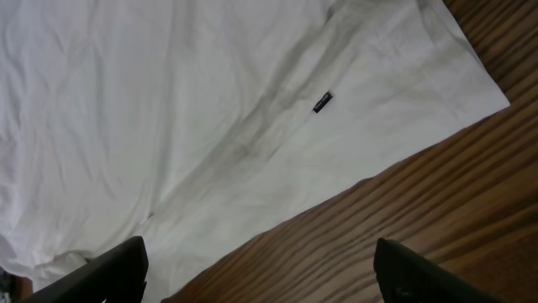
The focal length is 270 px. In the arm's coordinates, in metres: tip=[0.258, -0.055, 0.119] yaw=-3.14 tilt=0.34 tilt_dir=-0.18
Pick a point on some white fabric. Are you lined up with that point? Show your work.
White fabric: at (161, 92)
Going straight down, the gripper lands at: (323, 138)
Offset right in the image: about -0.148 m
Offset up in the image: about 0.027 m
Image right, in the arm's axes = (cos(yaw), sin(yaw)) = (cos(-3.14), sin(-3.14)) = (-1.000, -0.002)
Image up, in the arm's axes = (-sin(yaw), cos(yaw)) = (0.002, -1.000)
Move = offset right * image right + offset up * image up = -0.148 * (-1.000, -0.002) + 0.027 * (0.002, -1.000) = (0.148, -0.027) m
New position = tip + move = (0.258, -0.055) + (0.148, -0.027) = (0.406, -0.082) m
Distance to move = sqrt(0.148^2 + (-0.027)^2) = 0.150 m
Lined up (within 0.02 m)? 0.150 >= 0.02, so no
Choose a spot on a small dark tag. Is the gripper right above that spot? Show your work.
Small dark tag: at (328, 96)
Going straight down, the gripper lands at: (323, 138)
Offset right in the image: about 0.001 m
Offset up in the image: about 0.033 m
Image right, in the arm's axes = (cos(yaw), sin(yaw)) = (cos(-3.14), sin(-3.14)) = (-1.000, -0.002)
Image up, in the arm's axes = (-sin(yaw), cos(yaw)) = (0.002, -1.000)
Move = offset right * image right + offset up * image up = 0.001 * (-1.000, -0.002) + 0.033 * (0.002, -1.000) = (-0.001, -0.033) m
New position = tip + move = (0.258, -0.055) + (-0.001, -0.033) = (0.257, -0.088) m
Distance to move = sqrt((-0.001)^2 + (-0.033)^2) = 0.033 m
Lined up (within 0.02 m)? 0.033 >= 0.02, so no
